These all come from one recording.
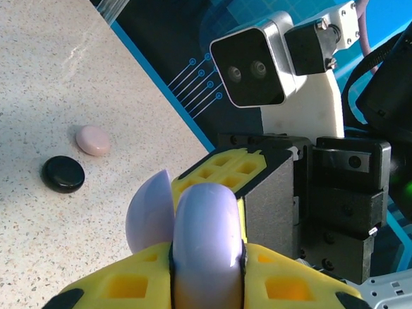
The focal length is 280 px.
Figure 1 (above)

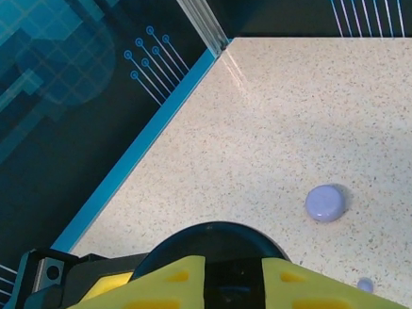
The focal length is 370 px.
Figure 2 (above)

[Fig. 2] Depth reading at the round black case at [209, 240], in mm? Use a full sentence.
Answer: The camera sees the round black case at [209, 240] at a depth of 100mm.
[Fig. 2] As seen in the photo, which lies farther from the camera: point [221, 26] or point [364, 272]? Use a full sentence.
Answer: Of point [221, 26] and point [364, 272], the one with the larger depth is point [221, 26].
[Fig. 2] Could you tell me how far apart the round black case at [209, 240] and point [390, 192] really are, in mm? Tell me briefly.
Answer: Straight-line distance, the round black case at [209, 240] to point [390, 192]: 404mm.
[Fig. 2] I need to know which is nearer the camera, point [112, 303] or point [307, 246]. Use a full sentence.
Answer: Looking at point [112, 303] and point [307, 246], the camera sits closer to point [112, 303].
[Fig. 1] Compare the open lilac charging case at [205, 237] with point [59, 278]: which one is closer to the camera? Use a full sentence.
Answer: Depth-wise, of the open lilac charging case at [205, 237] and point [59, 278], the nearer is the open lilac charging case at [205, 237].
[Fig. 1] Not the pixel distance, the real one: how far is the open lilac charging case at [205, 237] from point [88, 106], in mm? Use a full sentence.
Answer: The open lilac charging case at [205, 237] and point [88, 106] are 439mm apart.
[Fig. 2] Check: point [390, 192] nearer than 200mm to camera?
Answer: no
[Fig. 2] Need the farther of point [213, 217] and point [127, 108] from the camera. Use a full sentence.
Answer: Given point [213, 217] and point [127, 108], the farther one from the lens is point [127, 108].
